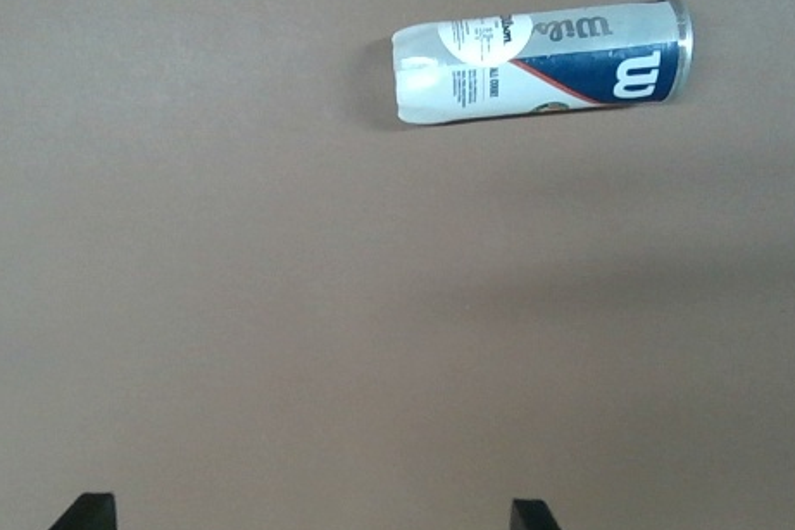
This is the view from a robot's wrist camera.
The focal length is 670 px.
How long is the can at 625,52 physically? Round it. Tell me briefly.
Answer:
Approximately 8 inches.
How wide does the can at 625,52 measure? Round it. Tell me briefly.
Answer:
About 3 inches, judging by the image.
